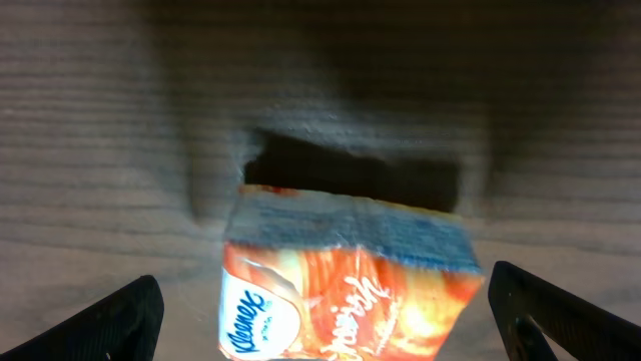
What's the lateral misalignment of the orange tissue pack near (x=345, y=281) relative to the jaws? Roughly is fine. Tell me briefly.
7 millimeters right to line up with the orange tissue pack near (x=345, y=281).
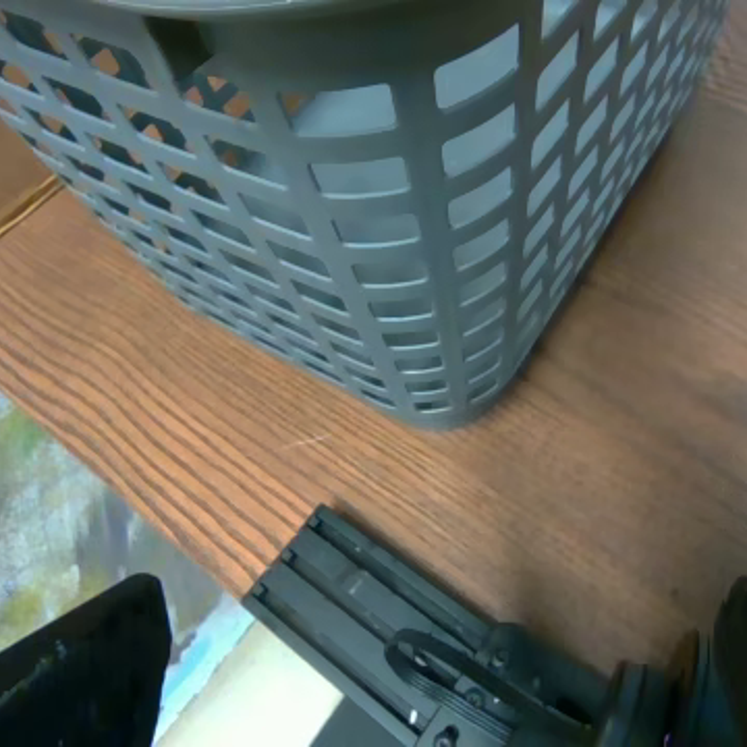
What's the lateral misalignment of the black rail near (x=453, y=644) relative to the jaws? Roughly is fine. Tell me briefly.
8 millimeters right to line up with the black rail near (x=453, y=644).
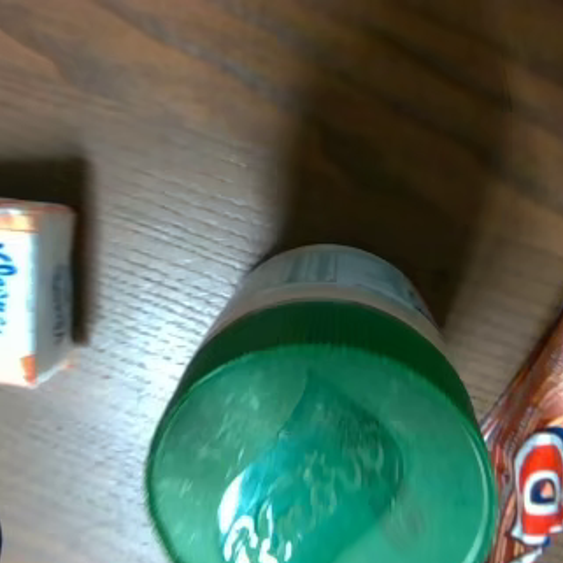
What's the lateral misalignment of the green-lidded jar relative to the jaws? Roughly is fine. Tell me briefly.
9 millimeters right to line up with the green-lidded jar.
